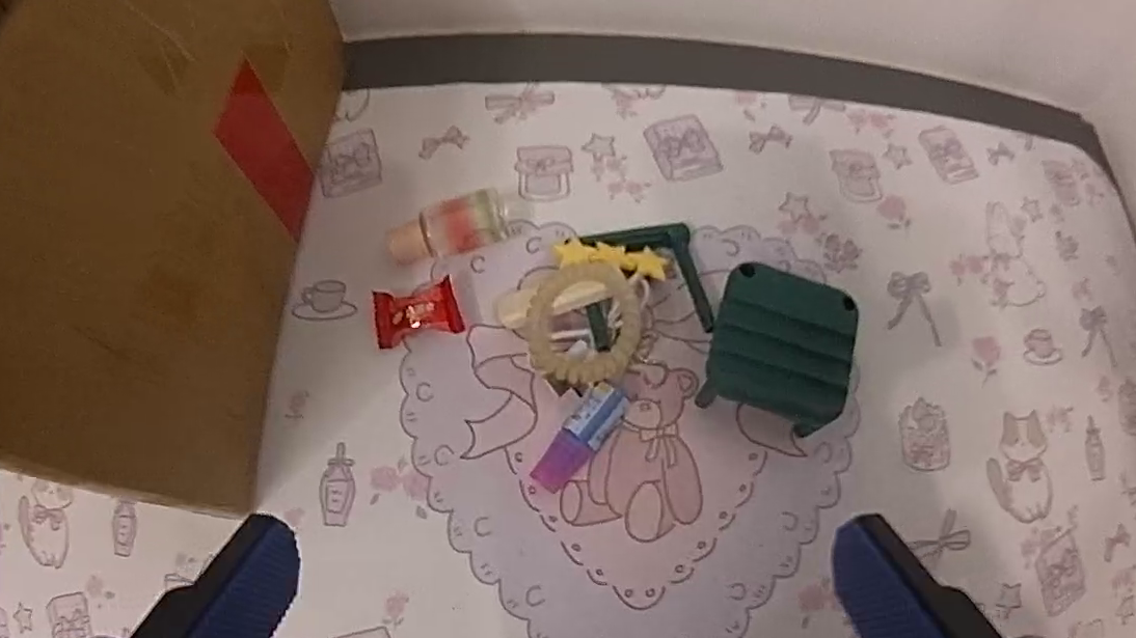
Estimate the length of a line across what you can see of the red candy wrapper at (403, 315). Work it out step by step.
True span ≈ 4.3 cm
Opposite edges: (372, 322), (459, 305)
Apparent span = √((459 - 372)² + (322 - 305)²) = 89 px
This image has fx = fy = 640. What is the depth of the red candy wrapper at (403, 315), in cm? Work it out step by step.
Distance = focal length · true span / apparent span = 640 · 4.3 / 89 = 30.9 cm
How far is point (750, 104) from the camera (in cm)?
32.7
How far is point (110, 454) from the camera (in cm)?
17.0
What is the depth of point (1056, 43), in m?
0.328
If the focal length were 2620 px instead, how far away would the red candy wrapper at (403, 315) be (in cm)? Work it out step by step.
Distance = focal length · true span / apparent span = 2620 · 4.3 / 89 = 126.6 cm
